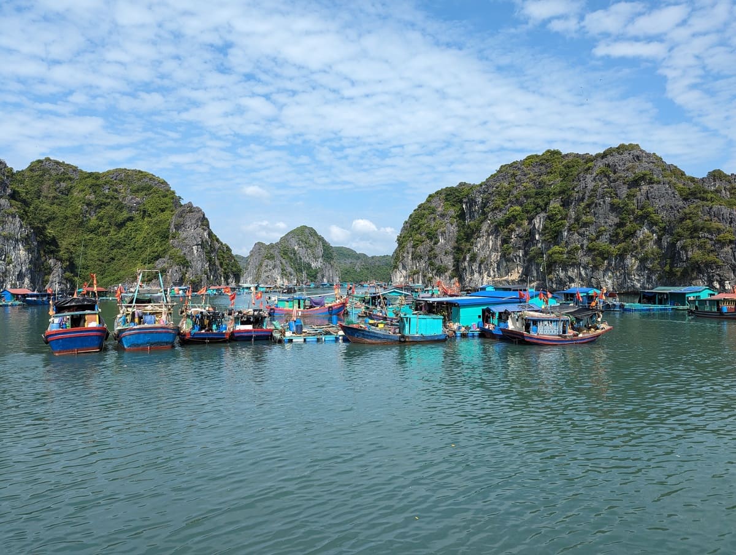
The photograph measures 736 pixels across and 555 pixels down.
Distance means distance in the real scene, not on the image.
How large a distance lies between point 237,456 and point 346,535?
22.8ft

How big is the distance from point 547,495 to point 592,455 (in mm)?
4340

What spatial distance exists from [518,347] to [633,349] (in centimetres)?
997

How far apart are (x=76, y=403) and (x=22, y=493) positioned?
38.3 ft

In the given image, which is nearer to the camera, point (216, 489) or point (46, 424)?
point (216, 489)

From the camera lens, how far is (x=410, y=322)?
48875 mm

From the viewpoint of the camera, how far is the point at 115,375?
33688 millimetres

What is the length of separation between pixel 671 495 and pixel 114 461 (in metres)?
18.8

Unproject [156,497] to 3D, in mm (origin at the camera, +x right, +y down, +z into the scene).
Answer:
(-6484, 6727, 15148)

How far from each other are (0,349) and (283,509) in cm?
4581

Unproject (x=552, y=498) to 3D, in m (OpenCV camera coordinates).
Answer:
(5.58, 6.67, 14.95)

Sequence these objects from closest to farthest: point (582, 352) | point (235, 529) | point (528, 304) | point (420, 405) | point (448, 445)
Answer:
point (235, 529) < point (448, 445) < point (420, 405) < point (582, 352) < point (528, 304)

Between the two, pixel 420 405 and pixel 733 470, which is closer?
pixel 733 470

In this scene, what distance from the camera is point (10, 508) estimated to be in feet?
47.9

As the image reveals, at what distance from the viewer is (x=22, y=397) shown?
27.8 metres

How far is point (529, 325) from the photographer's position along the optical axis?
48562 millimetres

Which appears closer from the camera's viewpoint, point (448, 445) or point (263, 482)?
point (263, 482)

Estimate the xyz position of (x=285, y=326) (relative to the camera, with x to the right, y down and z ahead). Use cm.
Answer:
(-973, 575, 5841)

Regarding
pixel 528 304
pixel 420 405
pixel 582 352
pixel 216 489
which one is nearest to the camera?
pixel 216 489

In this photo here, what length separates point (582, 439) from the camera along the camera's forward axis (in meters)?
20.1

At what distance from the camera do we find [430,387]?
2973 centimetres

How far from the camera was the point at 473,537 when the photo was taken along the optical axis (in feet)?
42.0

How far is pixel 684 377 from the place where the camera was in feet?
105
